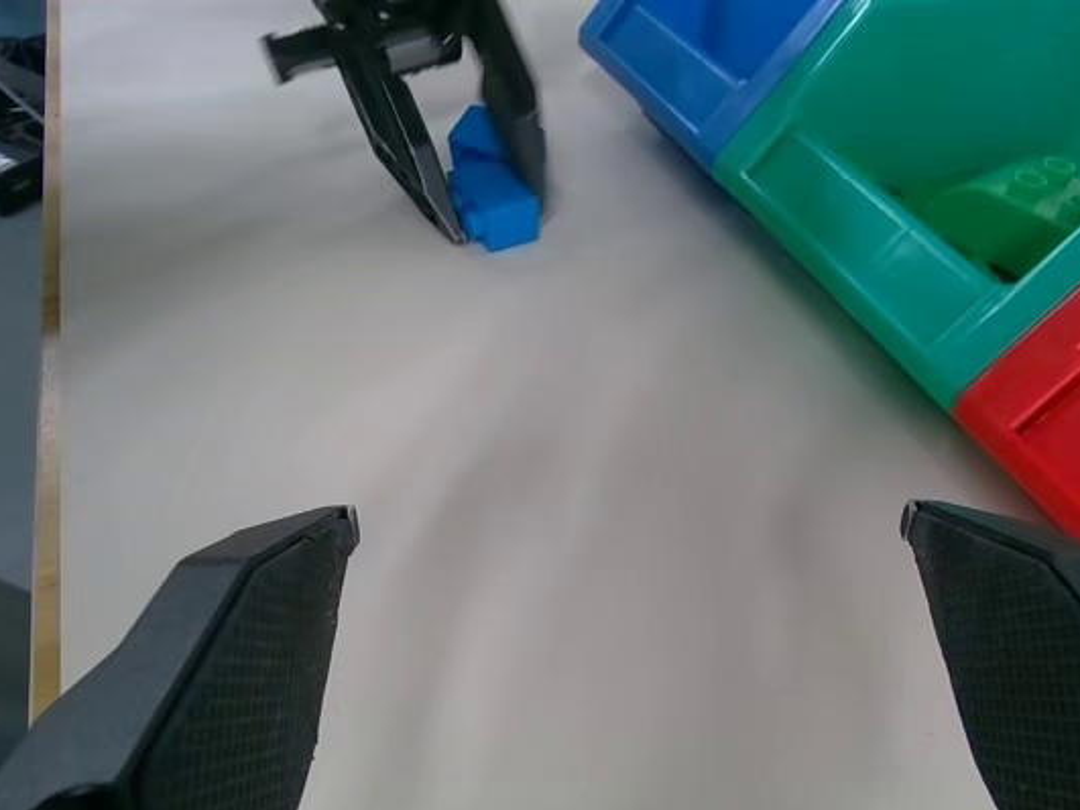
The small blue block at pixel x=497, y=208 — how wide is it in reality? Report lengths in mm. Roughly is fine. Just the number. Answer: 23
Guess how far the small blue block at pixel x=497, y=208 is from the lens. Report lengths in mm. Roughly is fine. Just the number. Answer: 258
